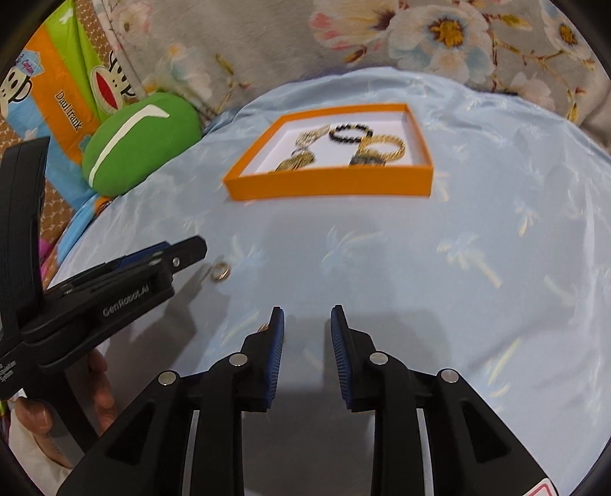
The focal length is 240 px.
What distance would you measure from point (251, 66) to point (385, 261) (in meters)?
0.52

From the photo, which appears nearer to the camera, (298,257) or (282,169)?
(298,257)

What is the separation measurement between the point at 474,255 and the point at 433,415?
12.6cm

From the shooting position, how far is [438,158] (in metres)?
0.22

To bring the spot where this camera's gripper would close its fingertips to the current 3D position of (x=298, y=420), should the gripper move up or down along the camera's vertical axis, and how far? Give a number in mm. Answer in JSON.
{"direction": "down", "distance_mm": 48}

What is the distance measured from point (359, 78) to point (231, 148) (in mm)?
259

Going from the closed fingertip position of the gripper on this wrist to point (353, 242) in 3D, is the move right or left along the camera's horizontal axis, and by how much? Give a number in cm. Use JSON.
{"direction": "right", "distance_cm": 3.3}

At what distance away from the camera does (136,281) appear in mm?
83

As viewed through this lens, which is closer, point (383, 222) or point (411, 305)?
point (411, 305)

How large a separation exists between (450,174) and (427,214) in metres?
0.07

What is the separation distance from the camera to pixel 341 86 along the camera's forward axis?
0.34 metres

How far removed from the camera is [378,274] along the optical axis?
15.0 cm

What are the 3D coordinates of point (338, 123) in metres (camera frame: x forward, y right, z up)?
(0.334, 0.050, 0.212)

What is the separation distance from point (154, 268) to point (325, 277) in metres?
0.10

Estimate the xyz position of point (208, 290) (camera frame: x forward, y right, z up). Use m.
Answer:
(0.174, -0.078, -0.026)

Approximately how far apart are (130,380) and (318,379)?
15.1 centimetres

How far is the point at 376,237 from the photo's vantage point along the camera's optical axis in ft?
0.56

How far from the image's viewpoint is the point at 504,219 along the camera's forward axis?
0.15 metres

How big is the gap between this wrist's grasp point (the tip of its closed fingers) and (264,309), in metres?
0.04

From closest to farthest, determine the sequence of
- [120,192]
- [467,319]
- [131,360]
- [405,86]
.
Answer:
1. [467,319]
2. [131,360]
3. [405,86]
4. [120,192]

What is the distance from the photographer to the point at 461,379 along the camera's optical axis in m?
0.06

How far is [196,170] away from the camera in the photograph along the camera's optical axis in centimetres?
35.4

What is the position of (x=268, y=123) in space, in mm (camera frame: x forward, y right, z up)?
(392, -72, 250)

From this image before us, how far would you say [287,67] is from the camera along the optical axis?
0.39 metres

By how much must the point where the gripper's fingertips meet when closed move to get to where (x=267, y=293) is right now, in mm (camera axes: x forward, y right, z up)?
(31, -29, 11)

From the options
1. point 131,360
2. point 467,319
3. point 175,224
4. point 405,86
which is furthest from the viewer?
point 405,86

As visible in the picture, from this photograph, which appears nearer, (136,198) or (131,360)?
(131,360)
